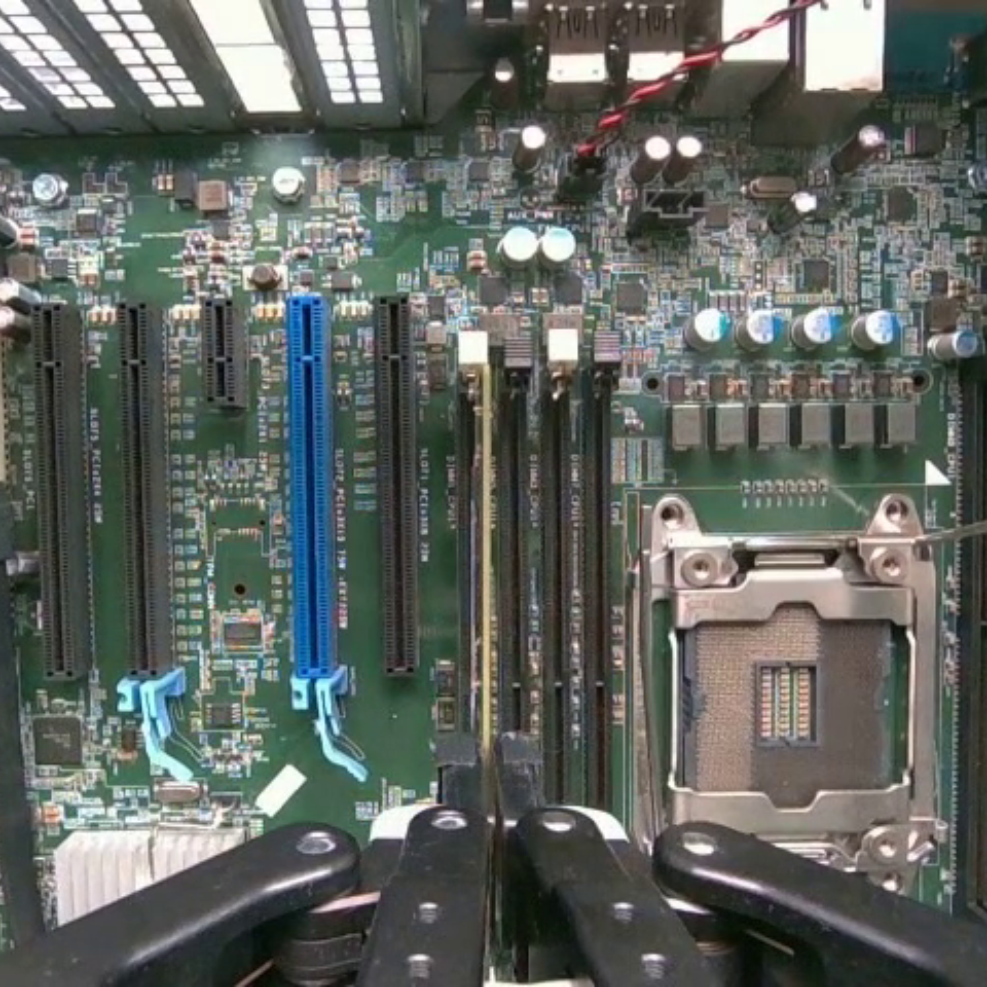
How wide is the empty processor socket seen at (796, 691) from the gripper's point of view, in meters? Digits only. 0.049
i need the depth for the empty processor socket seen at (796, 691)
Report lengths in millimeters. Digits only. 200
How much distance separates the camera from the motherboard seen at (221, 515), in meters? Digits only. 0.201
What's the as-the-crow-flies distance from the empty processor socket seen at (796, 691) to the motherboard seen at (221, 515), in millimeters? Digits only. 150
